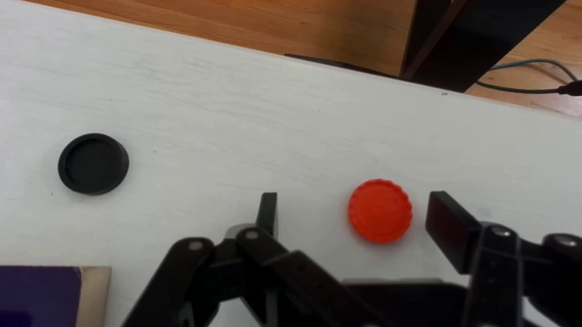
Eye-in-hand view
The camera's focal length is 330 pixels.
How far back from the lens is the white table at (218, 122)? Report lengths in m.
Approximately 0.182 m
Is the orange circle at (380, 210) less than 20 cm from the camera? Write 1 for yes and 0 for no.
1
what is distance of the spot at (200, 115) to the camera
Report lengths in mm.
Approximately 183 mm
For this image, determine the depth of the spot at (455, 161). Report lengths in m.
Approximately 0.181 m
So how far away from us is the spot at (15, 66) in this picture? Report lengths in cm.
Approximately 18.7 cm
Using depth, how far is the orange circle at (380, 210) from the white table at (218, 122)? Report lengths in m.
Approximately 0.098 m
